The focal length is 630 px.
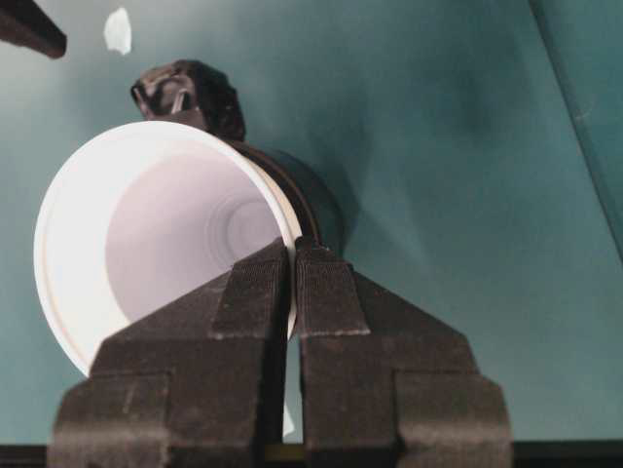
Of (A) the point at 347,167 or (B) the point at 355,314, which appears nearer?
(B) the point at 355,314

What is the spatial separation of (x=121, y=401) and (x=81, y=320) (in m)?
0.11

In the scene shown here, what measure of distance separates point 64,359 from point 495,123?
0.21 m

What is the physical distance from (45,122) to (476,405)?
0.818ft

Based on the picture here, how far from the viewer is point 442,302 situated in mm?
247

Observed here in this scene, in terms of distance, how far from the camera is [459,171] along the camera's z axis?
24.2 centimetres

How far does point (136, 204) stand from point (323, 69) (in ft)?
0.33

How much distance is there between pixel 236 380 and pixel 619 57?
0.682ft

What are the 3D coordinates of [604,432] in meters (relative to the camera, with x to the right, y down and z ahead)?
(0.112, 0.071, 0.239)

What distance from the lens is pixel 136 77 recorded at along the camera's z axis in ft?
0.87

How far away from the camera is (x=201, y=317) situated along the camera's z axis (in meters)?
0.10

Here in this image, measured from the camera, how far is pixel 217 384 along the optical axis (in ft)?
0.26

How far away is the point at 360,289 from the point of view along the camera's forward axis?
11.3cm

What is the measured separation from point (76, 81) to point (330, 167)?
0.12 meters

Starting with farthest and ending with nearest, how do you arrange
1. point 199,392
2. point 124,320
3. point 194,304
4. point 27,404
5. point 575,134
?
point 27,404 → point 575,134 → point 124,320 → point 194,304 → point 199,392

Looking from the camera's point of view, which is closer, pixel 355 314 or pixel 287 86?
pixel 355 314

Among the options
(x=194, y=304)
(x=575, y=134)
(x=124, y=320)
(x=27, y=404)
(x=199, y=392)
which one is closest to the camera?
(x=199, y=392)

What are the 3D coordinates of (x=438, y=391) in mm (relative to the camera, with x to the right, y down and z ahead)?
(16, 19, 80)

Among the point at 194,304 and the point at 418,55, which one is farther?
the point at 418,55

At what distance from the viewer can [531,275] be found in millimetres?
240

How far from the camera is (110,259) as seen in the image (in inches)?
7.32

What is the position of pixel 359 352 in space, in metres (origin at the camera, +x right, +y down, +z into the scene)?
(0.007, 0.015, 0.086)

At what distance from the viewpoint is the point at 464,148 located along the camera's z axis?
9.47 inches
